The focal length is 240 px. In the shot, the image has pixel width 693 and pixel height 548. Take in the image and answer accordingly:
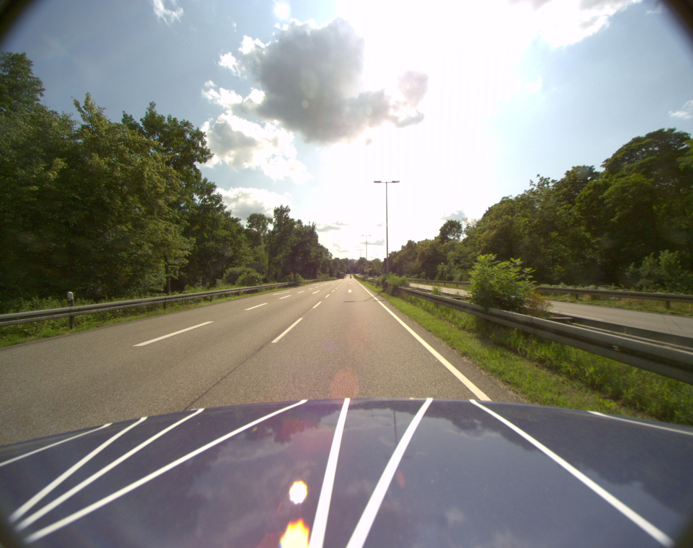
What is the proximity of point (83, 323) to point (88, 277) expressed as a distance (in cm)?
346

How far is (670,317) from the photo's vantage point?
961 centimetres

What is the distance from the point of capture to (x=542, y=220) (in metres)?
26.1

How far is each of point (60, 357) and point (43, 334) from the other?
123 inches

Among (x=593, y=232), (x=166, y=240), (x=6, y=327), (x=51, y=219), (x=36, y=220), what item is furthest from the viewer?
(x=593, y=232)

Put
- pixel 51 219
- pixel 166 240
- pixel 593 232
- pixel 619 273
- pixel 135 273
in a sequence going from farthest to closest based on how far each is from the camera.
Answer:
pixel 619 273 > pixel 593 232 > pixel 166 240 > pixel 135 273 > pixel 51 219

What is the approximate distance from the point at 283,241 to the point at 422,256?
29.1 metres

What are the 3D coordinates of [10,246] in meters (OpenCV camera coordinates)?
(-16.19, -1.43, 11.66)

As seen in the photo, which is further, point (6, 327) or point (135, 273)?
point (135, 273)

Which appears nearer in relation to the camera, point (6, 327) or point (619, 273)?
point (6, 327)

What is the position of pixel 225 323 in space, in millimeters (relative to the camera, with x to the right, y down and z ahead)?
(-4605, 1778, 9176)

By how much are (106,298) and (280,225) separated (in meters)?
31.4

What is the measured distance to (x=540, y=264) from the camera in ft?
72.5

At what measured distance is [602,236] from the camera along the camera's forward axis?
27.2m

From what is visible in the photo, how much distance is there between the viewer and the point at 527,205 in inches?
1142

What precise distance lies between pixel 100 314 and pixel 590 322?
17.7 meters

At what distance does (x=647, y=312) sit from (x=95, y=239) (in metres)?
24.8

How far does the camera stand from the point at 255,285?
24.7 meters

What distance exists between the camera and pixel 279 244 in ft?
143

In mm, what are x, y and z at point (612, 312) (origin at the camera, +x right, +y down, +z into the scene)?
(12383, 1655, 11366)

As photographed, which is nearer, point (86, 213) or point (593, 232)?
point (86, 213)

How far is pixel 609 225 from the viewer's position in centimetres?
2639

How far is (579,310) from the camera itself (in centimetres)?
1171
